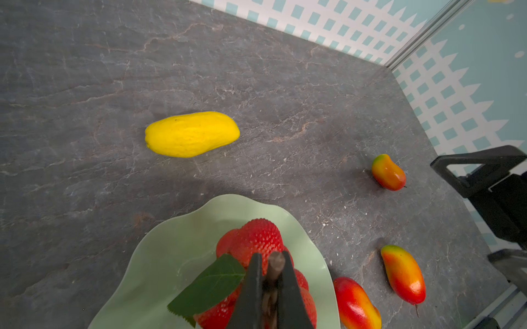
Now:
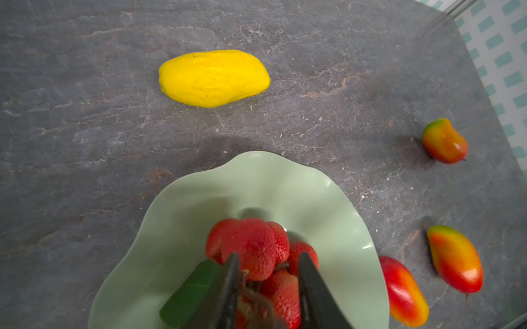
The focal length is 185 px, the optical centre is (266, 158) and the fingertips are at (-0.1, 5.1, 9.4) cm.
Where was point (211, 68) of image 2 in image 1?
[189, 128]
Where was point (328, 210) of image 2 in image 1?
[290, 240]
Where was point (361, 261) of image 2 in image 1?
[318, 282]
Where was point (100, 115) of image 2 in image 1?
[90, 169]
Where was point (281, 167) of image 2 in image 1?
[247, 207]
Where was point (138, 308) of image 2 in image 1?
out of view
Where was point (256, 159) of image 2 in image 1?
[226, 201]
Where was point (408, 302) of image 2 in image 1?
[361, 317]
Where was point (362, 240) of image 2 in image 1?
[318, 263]
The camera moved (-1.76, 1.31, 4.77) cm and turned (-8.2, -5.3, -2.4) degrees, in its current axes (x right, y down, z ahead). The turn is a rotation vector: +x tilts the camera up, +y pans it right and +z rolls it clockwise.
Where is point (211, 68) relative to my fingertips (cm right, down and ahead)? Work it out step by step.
Same point in image 1: (189, 128)
Lens distortion: small, but non-square pixels can throw off triangulation
Depth ≈ 19.2 cm
Right of the camera ≈ -5.7 cm
Down from the camera ≈ -8.8 cm
Offset = (right, down, depth) - fingertips = (-5.7, -8.8, 19.2) - (-0.1, 5.1, 9.4) = (-5.6, -13.9, 9.8) cm
Between the fingers? no
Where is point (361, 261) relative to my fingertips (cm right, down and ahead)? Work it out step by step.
Same point in image 1: (318, 282)
Lens distortion: small
Corrected for the turn = (318, 282) rotated by (8.2, 5.3, 2.4) degrees = (327, 252)
Disparity in x = 327 - 361 = -34 px
Pixels from centre = 327 - 266 = 61 px
Depth = (focal length × move right - pixels from centre × move ahead) / disparity = (185 × (-1.76) - 61 × 4.77) / (-34) = (-325.6 - 290.97) / (-34) = -616.57 / (-34) = 18.1 cm
Right of the camera ≈ 9.4 cm
Down from the camera ≈ 9.4 cm
Offset = (right, down, depth) - fingertips = (9.4, 9.4, 18.1) - (-0.1, 5.1, 9.4) = (9.5, 4.3, 8.7) cm
Between the fingers? no
